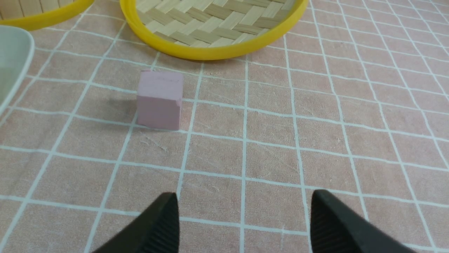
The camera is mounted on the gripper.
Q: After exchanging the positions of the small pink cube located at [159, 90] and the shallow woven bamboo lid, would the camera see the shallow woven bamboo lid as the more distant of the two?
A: No.
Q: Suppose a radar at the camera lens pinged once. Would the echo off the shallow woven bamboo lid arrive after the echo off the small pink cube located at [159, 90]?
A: Yes.
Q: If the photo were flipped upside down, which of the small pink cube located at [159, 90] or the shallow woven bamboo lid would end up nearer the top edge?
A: The small pink cube.
